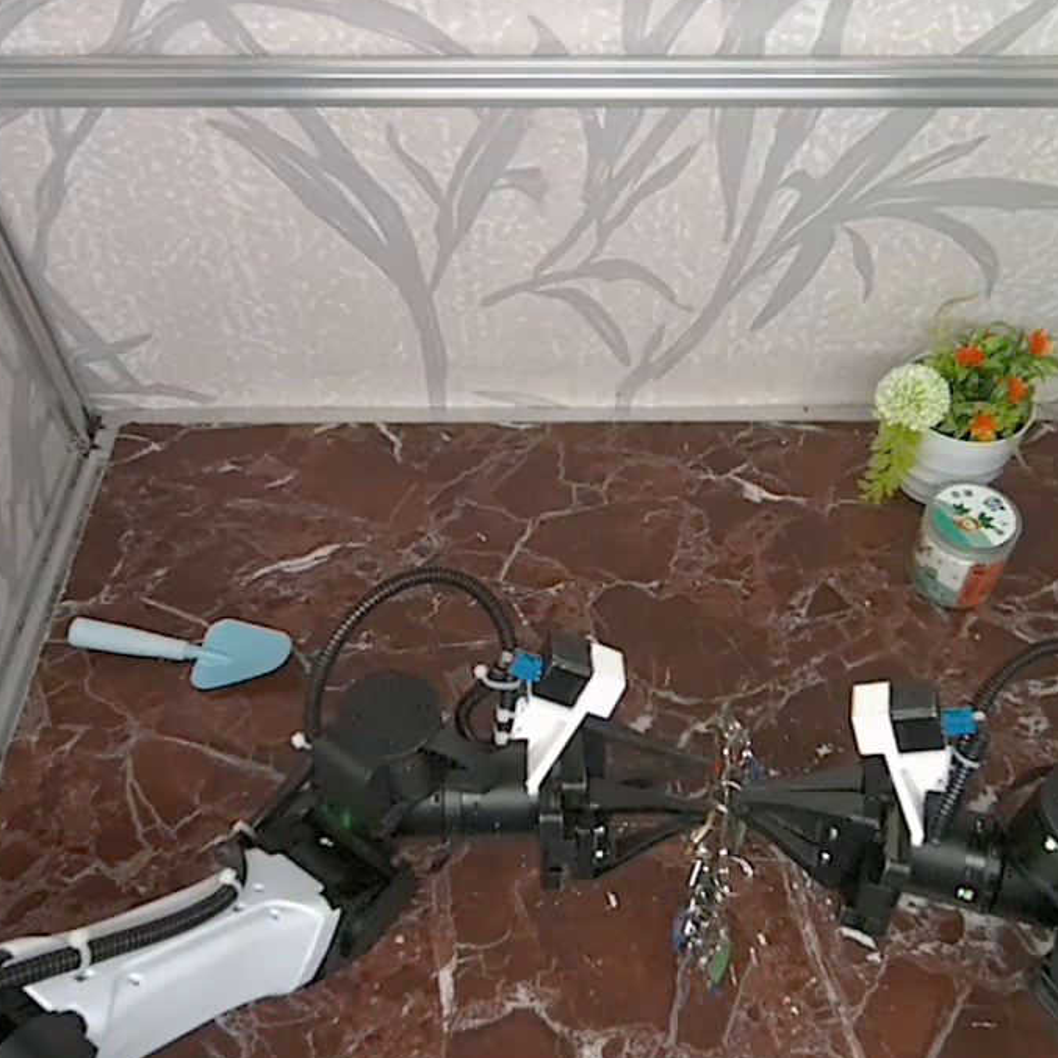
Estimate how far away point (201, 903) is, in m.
0.555
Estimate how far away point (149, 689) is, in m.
1.028
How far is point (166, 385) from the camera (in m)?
1.256
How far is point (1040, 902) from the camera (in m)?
0.655
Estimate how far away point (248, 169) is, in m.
1.055
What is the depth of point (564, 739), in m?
0.657
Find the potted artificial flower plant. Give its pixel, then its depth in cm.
(958, 413), 106.3 cm
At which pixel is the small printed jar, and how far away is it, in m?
(966, 532), 1.035 m
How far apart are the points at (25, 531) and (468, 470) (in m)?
0.463
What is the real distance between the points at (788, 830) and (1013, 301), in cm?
71.2
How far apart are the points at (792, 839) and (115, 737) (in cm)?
60.9
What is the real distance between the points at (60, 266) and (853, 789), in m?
0.905
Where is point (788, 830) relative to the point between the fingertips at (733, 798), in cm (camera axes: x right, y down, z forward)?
3.3, 1.9, -0.1
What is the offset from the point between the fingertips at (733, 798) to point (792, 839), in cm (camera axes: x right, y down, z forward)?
3.6, 2.4, -0.4
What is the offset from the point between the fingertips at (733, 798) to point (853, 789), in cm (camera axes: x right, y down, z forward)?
6.9, -1.1, -2.2
